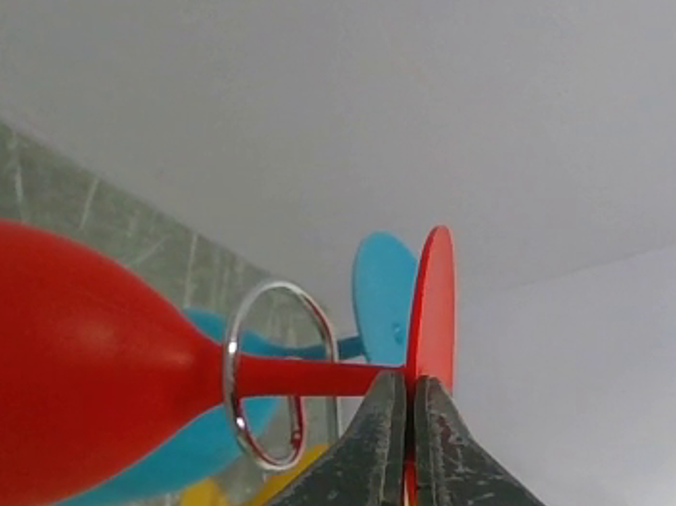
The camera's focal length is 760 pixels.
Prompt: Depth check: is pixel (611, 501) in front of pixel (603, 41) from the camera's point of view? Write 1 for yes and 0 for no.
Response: 0

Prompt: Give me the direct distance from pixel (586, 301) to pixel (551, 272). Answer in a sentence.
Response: The distance from pixel (586, 301) to pixel (551, 272) is 0.061 m.

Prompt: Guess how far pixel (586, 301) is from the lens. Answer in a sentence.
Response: The image puts pixel (586, 301) at a depth of 0.994 m.

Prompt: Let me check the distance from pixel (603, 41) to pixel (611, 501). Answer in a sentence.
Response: The direct distance between pixel (603, 41) and pixel (611, 501) works out to 0.590 m.

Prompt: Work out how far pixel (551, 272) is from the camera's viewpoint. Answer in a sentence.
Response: Pixel (551, 272) is at a depth of 1.010 m.

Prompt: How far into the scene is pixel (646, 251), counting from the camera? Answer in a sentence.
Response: By my estimate, pixel (646, 251) is 0.979 m from the camera.

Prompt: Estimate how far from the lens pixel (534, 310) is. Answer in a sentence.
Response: Pixel (534, 310) lies at roughly 1.022 m from the camera.

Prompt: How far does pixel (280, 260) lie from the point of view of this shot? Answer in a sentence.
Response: Pixel (280, 260) appears at a camera distance of 0.917 m.

